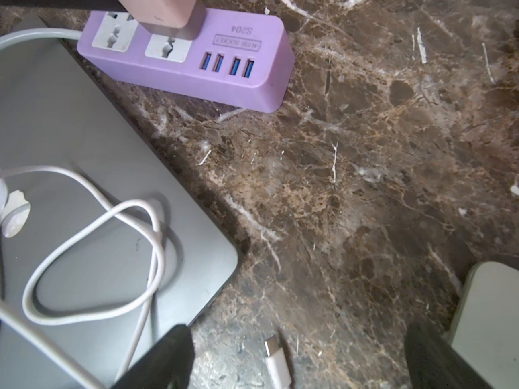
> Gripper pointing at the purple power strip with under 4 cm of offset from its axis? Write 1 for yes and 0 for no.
0
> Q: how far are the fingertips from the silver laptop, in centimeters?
~27.7 cm.
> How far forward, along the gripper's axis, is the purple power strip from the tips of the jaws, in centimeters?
~12.2 cm.
